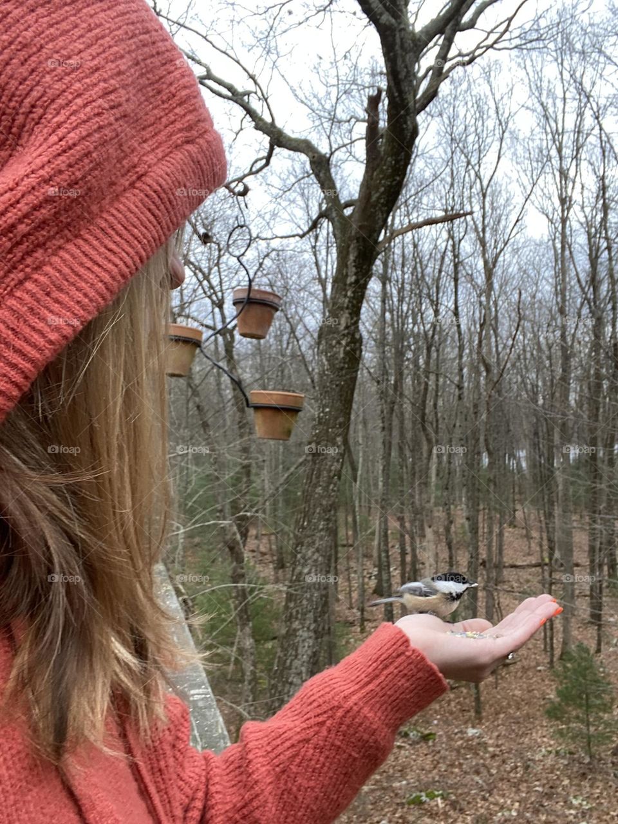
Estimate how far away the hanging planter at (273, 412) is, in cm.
232.4
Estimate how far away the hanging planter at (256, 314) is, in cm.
240.6
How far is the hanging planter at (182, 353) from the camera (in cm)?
227.7
